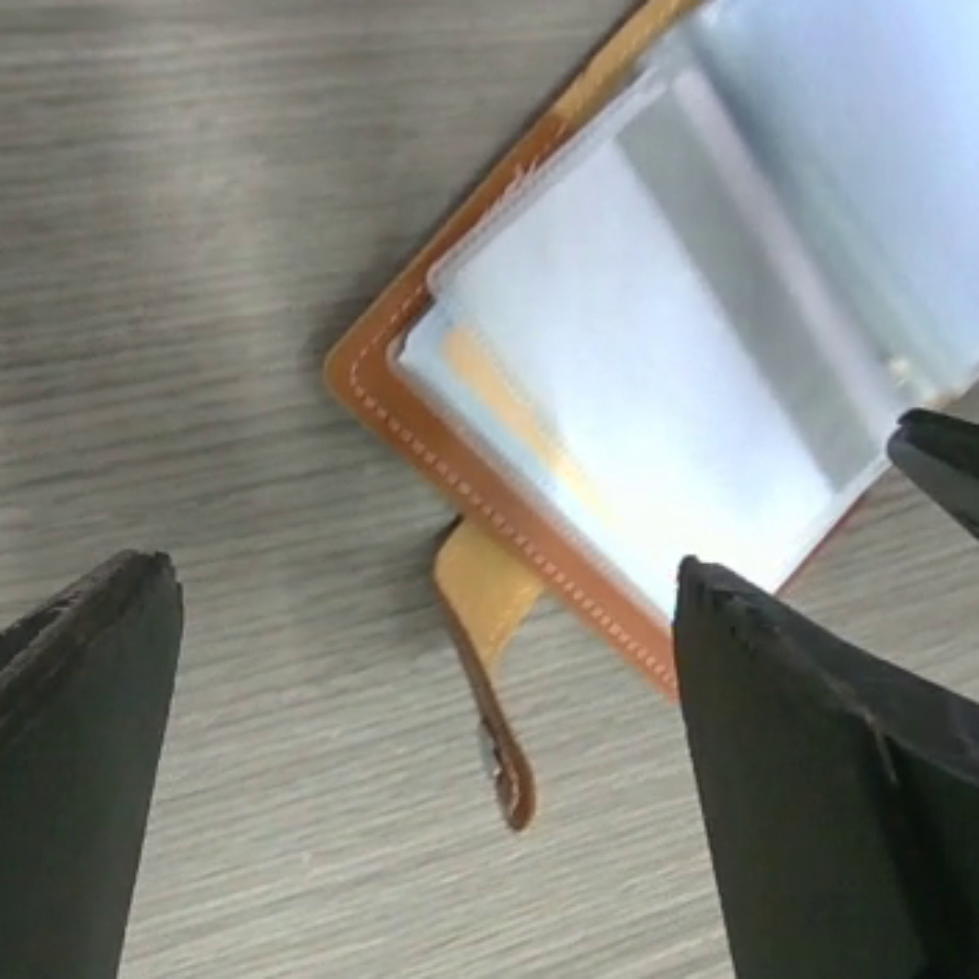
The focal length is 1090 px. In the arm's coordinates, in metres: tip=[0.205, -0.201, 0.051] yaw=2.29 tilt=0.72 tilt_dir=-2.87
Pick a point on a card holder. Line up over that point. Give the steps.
Card holder: pixel (794, 81)
Going straight down, the gripper lands at: (345, 512)
Gap right in the picture ≈ 0.077 m
Gap up in the picture ≈ 0.072 m
Picture right, in the arm's axes = (cos(yaw), sin(yaw)) = (cos(2.29), sin(2.29)) = (-0.659, 0.752)
Picture up, in the arm's axes = (-sin(yaw), cos(yaw)) = (-0.752, -0.659)
Move = gap right × picture right + gap up × picture up = 0.077 × (-0.659, 0.752) + 0.072 × (-0.752, -0.659) = (-0.105, 0.010) m
Goal = tip + move = (0.205, -0.201) + (-0.105, 0.010) = (0.100, -0.191) m
Distance to move = √((-0.105)² + 0.010²) = 0.105 m
Already lined up (within 0.02 m)? 0.105 ≥ 0.02, so no
